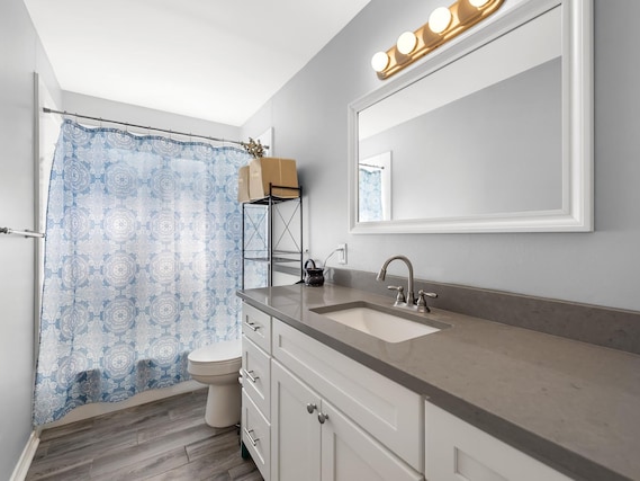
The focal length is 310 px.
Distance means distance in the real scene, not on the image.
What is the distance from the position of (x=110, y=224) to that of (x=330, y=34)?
1.94m

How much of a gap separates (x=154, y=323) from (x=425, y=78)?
2375 millimetres

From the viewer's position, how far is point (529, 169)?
98cm

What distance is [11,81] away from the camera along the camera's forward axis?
144 cm

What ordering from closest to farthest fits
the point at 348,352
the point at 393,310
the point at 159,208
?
the point at 348,352
the point at 393,310
the point at 159,208

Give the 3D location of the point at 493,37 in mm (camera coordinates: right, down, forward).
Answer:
(593, -694, 1058)

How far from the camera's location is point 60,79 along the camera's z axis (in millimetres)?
2225

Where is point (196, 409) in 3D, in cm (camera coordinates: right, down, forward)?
(-90, 123, 224)

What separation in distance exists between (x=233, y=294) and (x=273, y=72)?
5.74 ft

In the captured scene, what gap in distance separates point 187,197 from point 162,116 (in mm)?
885

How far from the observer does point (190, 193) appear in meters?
2.47

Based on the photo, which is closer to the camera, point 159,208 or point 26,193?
point 26,193

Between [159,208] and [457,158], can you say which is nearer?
[457,158]

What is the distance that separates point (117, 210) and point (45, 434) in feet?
4.92

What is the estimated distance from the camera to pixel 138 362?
2.28 m

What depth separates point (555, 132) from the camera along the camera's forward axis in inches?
36.0

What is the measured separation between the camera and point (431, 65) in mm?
1256

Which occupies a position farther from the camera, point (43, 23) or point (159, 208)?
point (159, 208)

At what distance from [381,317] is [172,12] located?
1.86 m

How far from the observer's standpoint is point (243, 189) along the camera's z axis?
228cm

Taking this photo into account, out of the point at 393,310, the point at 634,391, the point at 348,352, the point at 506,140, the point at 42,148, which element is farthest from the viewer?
the point at 42,148

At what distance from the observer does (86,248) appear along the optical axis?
2.10 m

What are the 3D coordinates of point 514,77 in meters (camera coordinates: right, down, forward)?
(0.65, -0.54, 1.03)
